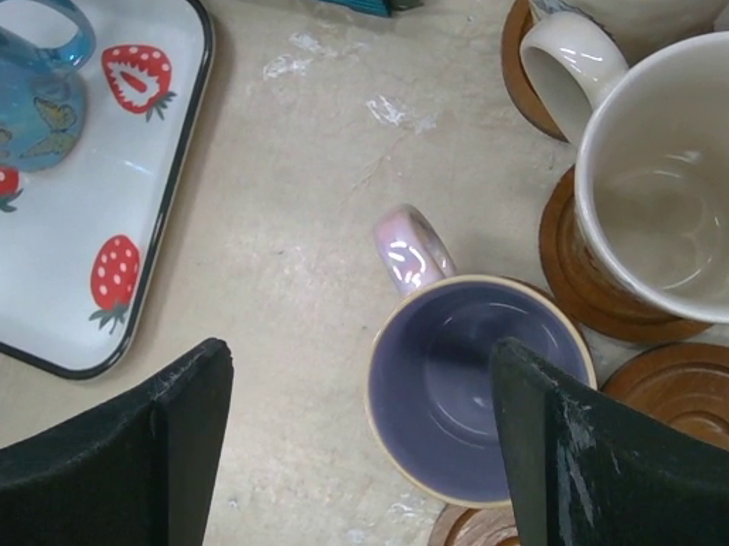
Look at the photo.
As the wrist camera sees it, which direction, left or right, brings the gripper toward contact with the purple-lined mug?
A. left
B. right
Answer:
B
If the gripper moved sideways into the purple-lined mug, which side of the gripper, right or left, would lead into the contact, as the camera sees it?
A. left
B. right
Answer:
B
